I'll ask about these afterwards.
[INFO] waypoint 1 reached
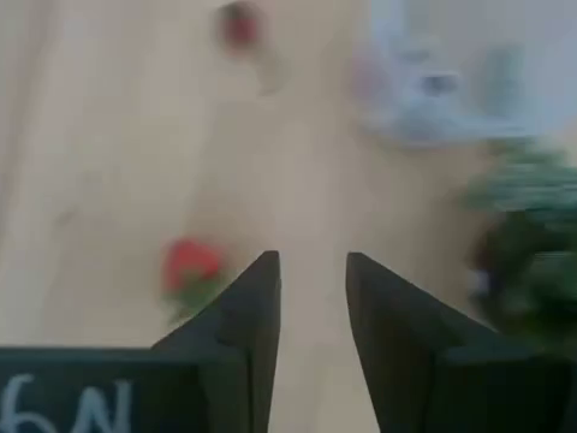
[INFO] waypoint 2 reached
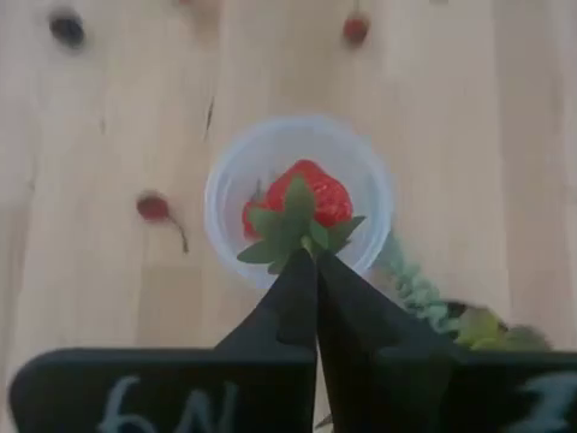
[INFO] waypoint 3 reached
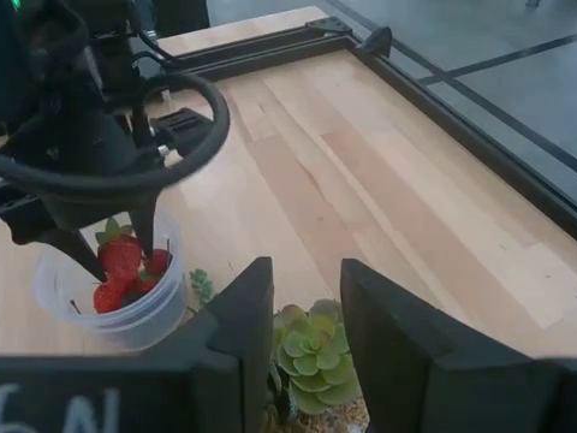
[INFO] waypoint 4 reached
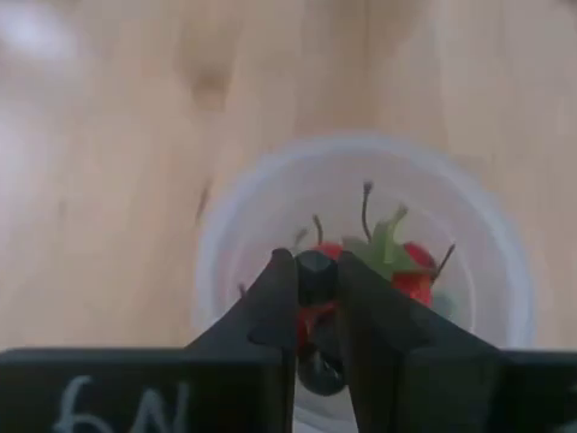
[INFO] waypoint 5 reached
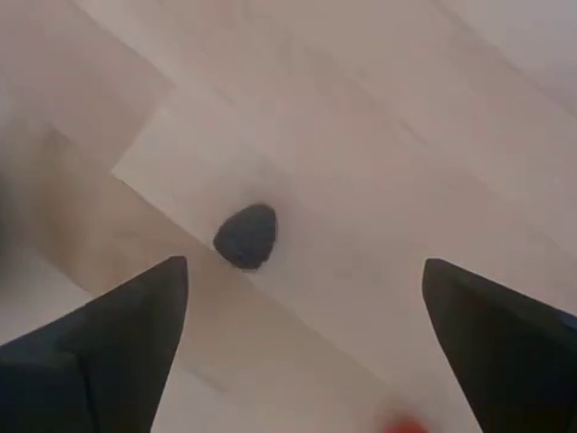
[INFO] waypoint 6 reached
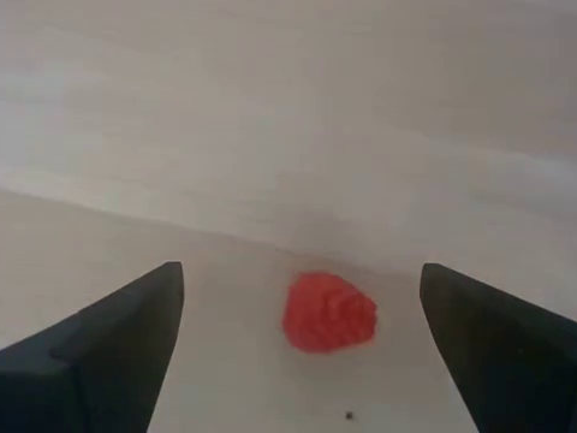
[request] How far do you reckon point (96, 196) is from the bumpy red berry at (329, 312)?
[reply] 0.092 m
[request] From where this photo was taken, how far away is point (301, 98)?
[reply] 0.141 m
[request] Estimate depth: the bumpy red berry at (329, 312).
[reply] 0.126 m
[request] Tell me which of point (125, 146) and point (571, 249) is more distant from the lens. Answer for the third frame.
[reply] Point (571, 249)
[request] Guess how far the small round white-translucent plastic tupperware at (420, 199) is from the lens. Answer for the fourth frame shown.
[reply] 0.146 m
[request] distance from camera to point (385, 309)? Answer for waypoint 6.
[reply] 0.136 m
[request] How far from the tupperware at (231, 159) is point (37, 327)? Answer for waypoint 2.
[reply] 0.198 m
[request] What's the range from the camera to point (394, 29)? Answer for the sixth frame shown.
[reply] 0.144 m
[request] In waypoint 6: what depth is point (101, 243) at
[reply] 0.137 m
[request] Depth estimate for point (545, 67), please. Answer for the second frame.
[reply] 0.333 m
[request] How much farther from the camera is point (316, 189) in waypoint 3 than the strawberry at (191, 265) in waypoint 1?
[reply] 0.224 m
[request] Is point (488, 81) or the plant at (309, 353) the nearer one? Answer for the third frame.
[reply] The plant at (309, 353)
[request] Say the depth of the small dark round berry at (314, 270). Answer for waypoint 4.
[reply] 0.099 m
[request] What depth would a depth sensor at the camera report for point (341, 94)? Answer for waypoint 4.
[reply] 0.260 m
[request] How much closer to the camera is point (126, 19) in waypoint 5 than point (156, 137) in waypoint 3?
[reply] 0.093 m
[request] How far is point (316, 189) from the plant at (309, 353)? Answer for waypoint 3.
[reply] 0.234 m
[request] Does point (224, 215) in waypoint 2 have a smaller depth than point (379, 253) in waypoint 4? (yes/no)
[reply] No
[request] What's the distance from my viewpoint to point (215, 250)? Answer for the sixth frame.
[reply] 0.137 m
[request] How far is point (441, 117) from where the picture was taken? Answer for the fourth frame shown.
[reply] 0.250 m
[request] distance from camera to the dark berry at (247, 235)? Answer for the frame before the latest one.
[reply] 0.158 m
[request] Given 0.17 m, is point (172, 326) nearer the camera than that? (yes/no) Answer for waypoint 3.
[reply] No
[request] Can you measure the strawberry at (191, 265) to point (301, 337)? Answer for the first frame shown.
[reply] 0.076 m
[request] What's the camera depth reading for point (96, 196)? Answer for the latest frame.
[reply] 0.138 m
